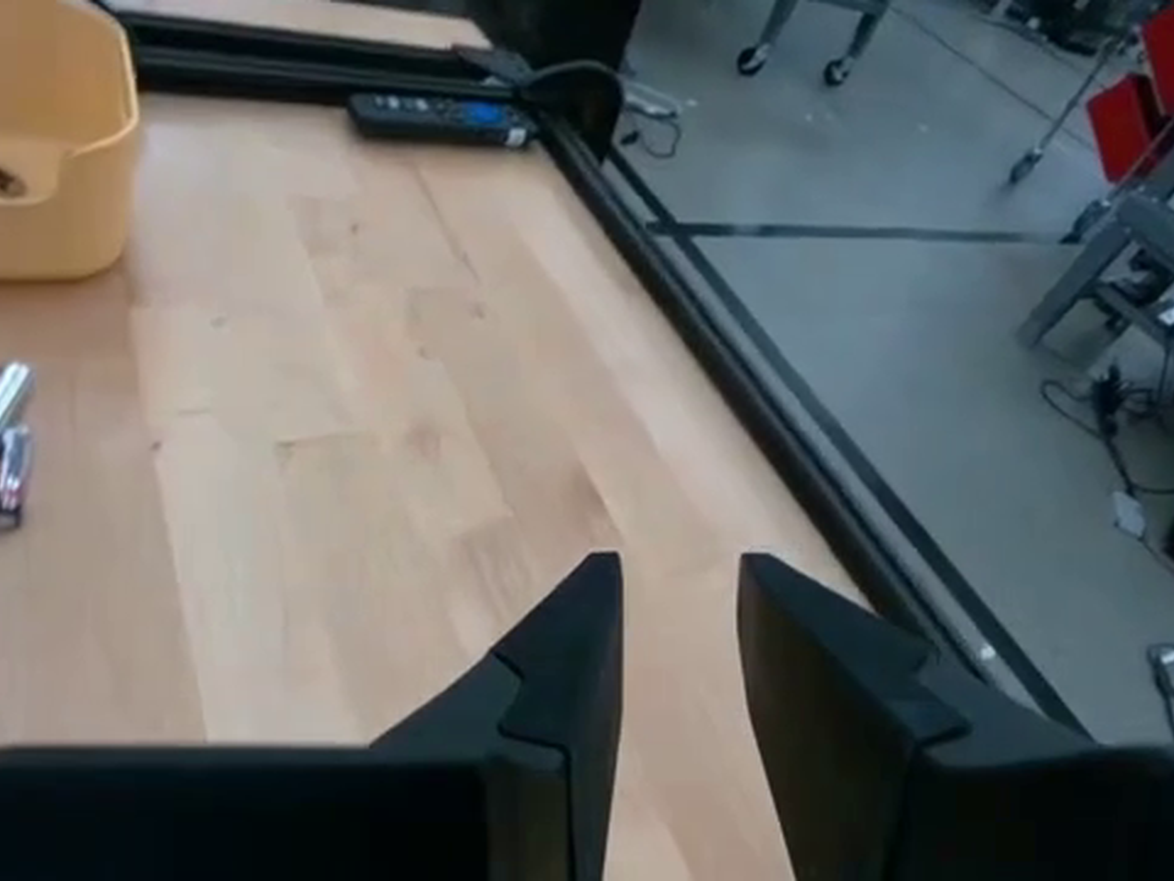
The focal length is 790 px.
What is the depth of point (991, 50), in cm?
516.8
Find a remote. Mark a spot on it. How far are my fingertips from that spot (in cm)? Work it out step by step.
Where the fingertips would meet: pixel (684, 580), depth ≈ 10.9 cm
Remote: pixel (404, 118), depth ≈ 54.5 cm
Forward = object depth − fingertip depth = 54.5 − 10.9 = 43.6 cm
Right of the fingertips ≈ -15.1 cm
Down from the fingertips ≈ -24.6 cm
Straight-line distance = √(forward² + right² + down²) = √(43.6² + (-15.1)² + (-24.6)²) = 52.3 cm
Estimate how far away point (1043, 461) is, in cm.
215.7
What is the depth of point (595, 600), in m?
0.09
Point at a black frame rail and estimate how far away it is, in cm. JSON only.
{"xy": [209, 59], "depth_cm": 51.8}
